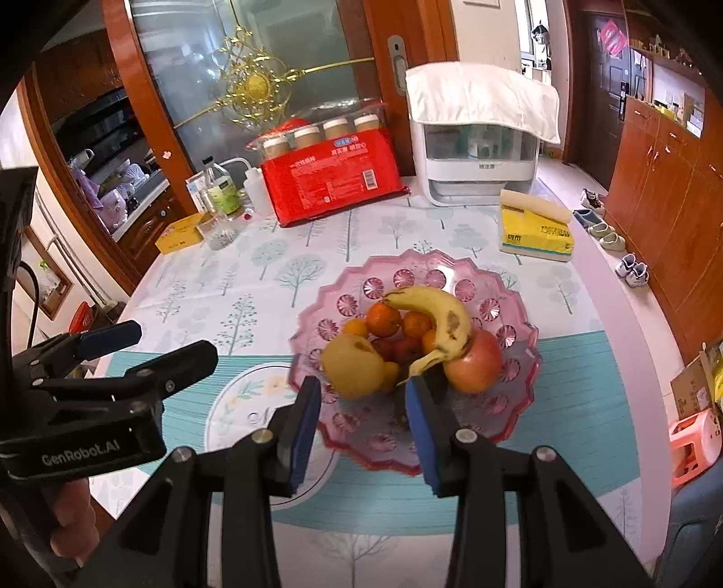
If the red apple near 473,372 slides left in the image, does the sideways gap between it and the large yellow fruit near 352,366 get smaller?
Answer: Yes.
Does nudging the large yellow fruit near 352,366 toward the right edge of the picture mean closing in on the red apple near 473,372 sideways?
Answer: Yes.
